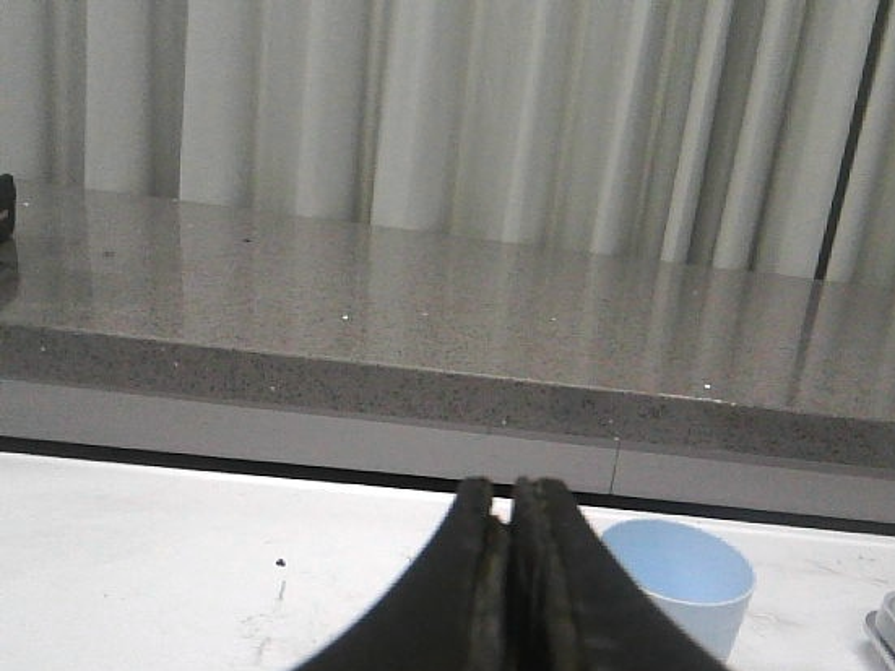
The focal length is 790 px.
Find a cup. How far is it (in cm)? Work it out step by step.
Pixel: (699, 580)
Endpoints: (633, 520), (741, 618)
Span in the image = sqrt((741 - 633)^2 + (618 - 520)^2) = 146 px
True span ≈ 7.5 cm
Depth = focal length * true span / span in the image = 790 * 7.5 / 146 = 40.6 cm
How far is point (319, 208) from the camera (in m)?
1.117
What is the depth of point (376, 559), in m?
0.503
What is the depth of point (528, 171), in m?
1.065
